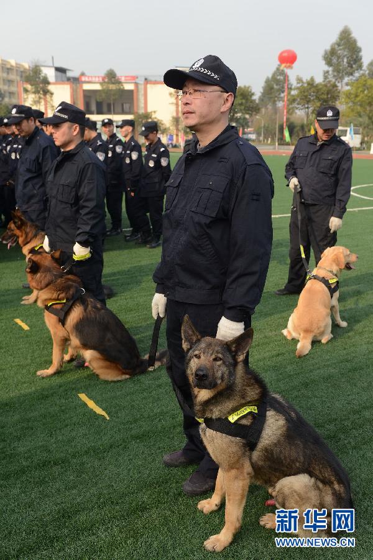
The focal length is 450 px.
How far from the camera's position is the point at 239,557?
2328 mm

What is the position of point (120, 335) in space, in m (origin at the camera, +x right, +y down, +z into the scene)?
(-0.61, 0.51, 4.18)

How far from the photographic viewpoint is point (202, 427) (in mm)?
2432

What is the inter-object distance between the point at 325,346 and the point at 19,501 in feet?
11.2

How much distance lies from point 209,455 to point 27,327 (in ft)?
11.3

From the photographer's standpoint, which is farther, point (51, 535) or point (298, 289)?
point (298, 289)

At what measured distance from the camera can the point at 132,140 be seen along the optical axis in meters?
10.2

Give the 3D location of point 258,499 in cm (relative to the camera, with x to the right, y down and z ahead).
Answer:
(44, 133, 274)

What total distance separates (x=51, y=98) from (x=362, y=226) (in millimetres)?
70109

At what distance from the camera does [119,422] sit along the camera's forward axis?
11.6ft

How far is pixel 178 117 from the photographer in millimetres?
63688

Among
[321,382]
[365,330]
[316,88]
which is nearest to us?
[321,382]

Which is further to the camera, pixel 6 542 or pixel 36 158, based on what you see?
pixel 36 158

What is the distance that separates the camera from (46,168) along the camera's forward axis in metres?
6.05

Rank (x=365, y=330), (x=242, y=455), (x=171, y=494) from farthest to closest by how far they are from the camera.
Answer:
(x=365, y=330) > (x=171, y=494) > (x=242, y=455)

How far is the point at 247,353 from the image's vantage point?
2.66 metres

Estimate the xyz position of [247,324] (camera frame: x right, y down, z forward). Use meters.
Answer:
(0.34, 0.25, 2.49)

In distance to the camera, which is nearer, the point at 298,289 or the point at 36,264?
the point at 36,264

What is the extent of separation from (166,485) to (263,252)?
1.63 m

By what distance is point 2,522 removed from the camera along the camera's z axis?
254cm

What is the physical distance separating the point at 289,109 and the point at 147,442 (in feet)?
199

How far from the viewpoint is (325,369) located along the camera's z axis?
14.3 feet

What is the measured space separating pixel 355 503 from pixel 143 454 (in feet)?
4.56
